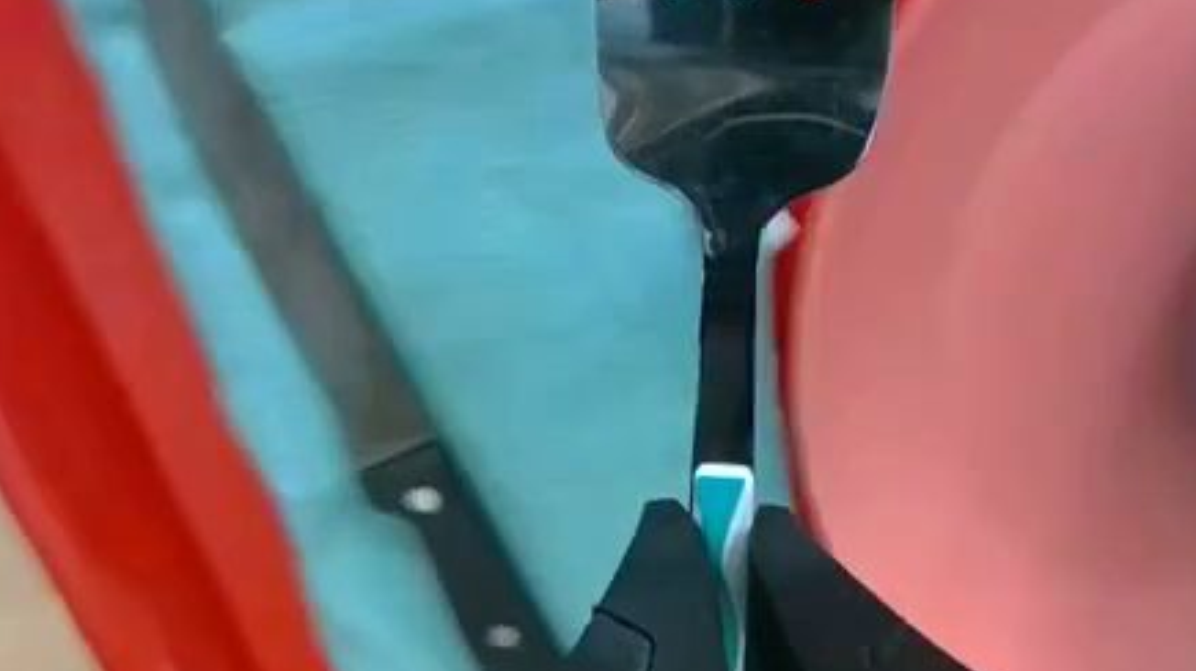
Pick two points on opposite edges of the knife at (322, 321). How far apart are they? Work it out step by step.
True span: about 1.9 cm
Edges: (296, 336), (366, 298)
Span in the image = sqrt((366 - 296)^2 + (336 - 298)^2) = 80 px
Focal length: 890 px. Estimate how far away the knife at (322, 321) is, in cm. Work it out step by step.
Depth = focal length * true span / span in the image = 890 * 1.9 / 80 = 21.1 cm
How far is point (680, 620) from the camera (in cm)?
7.5
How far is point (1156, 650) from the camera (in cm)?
26.0
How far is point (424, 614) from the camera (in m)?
0.233
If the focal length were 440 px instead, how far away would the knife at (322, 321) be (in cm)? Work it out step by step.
Depth = focal length * true span / span in the image = 440 * 1.9 / 80 = 10.4 cm
